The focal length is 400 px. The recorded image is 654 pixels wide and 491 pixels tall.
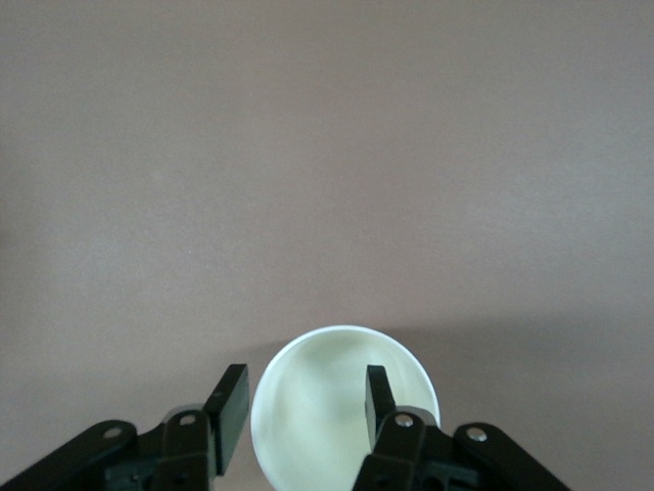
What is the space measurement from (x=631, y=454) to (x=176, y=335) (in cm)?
28.5

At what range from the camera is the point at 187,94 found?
26.2 cm

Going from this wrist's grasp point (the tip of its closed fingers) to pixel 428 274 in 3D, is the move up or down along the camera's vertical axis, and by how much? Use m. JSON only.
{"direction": "up", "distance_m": 0.047}

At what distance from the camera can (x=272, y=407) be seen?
0.19m

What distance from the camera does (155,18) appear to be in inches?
10.54

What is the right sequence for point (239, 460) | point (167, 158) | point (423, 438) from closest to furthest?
point (423, 438) < point (239, 460) < point (167, 158)

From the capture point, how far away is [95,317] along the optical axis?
245mm

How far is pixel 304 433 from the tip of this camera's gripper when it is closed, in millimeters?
43

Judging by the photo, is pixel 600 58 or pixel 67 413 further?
pixel 600 58

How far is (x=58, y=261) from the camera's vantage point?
249mm

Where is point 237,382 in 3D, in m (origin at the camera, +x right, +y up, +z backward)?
(-0.034, -0.049, -0.146)

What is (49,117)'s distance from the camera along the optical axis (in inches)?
10.23

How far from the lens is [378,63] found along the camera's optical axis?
0.26 m

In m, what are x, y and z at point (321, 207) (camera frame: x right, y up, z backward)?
(-0.006, 0.027, -0.253)

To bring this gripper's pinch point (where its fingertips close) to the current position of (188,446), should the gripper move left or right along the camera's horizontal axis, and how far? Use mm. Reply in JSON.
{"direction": "left", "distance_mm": 26}

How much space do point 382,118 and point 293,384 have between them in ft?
0.57

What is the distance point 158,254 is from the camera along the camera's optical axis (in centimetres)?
25.0

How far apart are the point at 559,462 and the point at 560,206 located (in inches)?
6.21

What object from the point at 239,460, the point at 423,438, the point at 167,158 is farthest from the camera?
the point at 167,158

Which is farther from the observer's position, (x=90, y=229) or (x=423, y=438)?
(x=90, y=229)

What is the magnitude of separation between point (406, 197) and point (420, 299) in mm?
65

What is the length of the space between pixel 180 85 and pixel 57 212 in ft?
0.38

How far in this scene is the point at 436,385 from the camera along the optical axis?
9.51 inches

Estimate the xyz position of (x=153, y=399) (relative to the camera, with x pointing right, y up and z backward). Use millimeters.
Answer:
(-108, -91, -240)

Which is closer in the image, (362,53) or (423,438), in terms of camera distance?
(423,438)

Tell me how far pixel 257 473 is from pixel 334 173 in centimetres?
19.0

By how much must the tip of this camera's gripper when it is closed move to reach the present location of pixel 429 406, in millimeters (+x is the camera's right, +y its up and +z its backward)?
(55, -9, -15)
